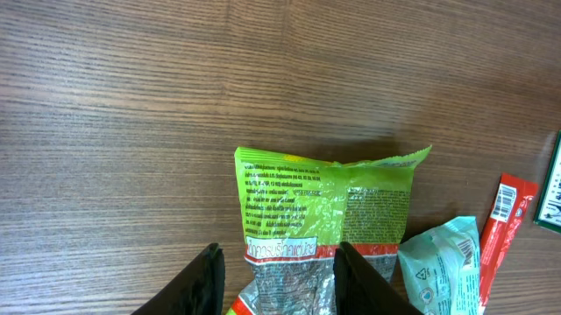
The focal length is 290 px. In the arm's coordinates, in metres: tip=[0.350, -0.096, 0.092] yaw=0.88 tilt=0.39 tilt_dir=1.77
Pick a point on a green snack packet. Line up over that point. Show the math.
Green snack packet: pixel (439, 254)
Where the gripper would land: (246, 193)
Gap right in the image ≈ 0.151 m
Gap up in the image ≈ -0.059 m
Image right, in the arm's axes = (cos(yaw), sin(yaw)) = (cos(0.88), sin(0.88)) = (0.637, 0.771)
Image up, in the arm's axes = (-sin(yaw), cos(yaw)) = (-0.771, 0.637)
Move = gap right × image right + gap up × image up = 0.151 × (0.637, 0.771) + (-0.059) × (-0.771, 0.637) = (0.142, 0.079) m
Goal = tip + move = (0.350, -0.096) + (0.142, 0.079) = (0.492, -0.017) m
Length of the move = √(0.142² + 0.079²) = 0.162 m
Lined up before moving (within 0.02 m)? 0.162 ≥ 0.02, so no
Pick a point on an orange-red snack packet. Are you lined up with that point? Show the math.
Orange-red snack packet: pixel (517, 192)
Where the gripper would land: (246, 193)
Gap right in the image ≈ 0.248 m
Gap up in the image ≈ -0.019 m
Image right, in the arm's axes = (cos(yaw), sin(yaw)) = (cos(0.88), sin(0.88)) = (0.637, 0.771)
Image up, in the arm's axes = (-sin(yaw), cos(yaw)) = (-0.771, 0.637)
Move = gap right × image right + gap up × image up = 0.248 × (0.637, 0.771) + (-0.019) × (-0.771, 0.637) = (0.173, 0.179) m
Goal = tip + move = (0.350, -0.096) + (0.173, 0.179) = (0.523, 0.083) m
Length of the move = √(0.173² + 0.179²) = 0.249 m
Lined up (within 0.02 m)? 0.249 ≥ 0.02, so no
